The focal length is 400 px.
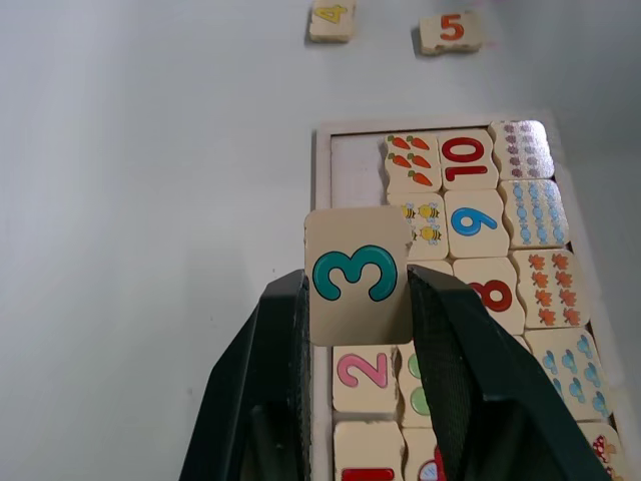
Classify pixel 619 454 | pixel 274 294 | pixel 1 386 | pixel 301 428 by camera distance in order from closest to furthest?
pixel 301 428
pixel 274 294
pixel 619 454
pixel 1 386

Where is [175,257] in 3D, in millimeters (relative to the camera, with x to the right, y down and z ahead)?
(-76, 9, 205)

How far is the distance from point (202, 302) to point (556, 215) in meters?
0.18

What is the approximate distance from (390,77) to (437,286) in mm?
188

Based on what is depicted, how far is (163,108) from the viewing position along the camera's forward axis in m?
0.24

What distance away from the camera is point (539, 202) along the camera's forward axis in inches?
7.57

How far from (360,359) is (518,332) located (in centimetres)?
7.0

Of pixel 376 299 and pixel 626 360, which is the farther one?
pixel 626 360

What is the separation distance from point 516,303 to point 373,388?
0.244ft

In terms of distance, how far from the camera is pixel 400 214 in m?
0.10

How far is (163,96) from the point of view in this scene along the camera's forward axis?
0.814ft

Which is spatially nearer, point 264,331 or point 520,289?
point 264,331

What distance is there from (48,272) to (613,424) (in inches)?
10.84

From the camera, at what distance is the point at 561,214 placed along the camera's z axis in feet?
0.62

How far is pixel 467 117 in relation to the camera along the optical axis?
0.22 meters

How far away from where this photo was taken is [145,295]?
0.20 metres

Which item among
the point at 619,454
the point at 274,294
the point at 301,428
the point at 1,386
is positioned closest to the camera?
the point at 301,428

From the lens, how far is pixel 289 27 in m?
0.26

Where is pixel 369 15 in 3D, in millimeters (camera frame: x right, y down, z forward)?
(32, -148, 256)

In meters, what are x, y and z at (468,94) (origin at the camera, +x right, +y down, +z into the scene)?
(0.085, -0.084, 0.225)

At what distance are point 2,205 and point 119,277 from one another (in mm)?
95

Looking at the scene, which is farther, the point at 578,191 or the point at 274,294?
the point at 578,191

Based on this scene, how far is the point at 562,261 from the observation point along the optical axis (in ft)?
0.59
